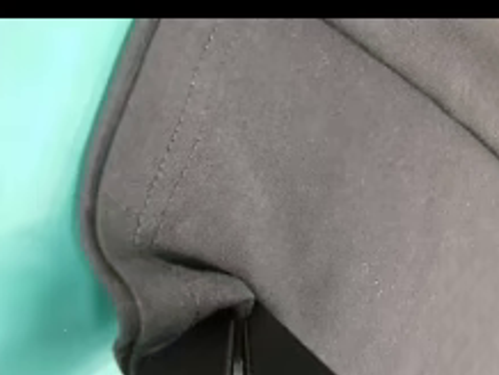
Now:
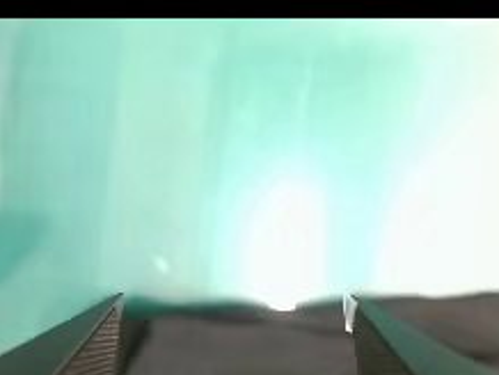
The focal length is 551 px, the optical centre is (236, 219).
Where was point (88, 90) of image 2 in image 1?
out of view
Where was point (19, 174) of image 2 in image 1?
out of view
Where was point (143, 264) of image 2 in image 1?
out of view
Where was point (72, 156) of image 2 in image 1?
out of view
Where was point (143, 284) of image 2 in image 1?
out of view
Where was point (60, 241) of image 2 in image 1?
out of view
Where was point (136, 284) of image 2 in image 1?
out of view
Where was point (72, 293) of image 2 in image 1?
out of view
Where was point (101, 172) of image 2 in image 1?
out of view
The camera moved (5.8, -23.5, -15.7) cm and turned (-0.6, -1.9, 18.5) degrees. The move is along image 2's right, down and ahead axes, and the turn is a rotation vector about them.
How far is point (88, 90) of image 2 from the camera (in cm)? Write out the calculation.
In image 1: out of view, so can't triangulate
Depth: about 26.2 cm
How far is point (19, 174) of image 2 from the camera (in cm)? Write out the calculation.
In image 1: out of view, so can't triangulate
Depth: about 24.8 cm
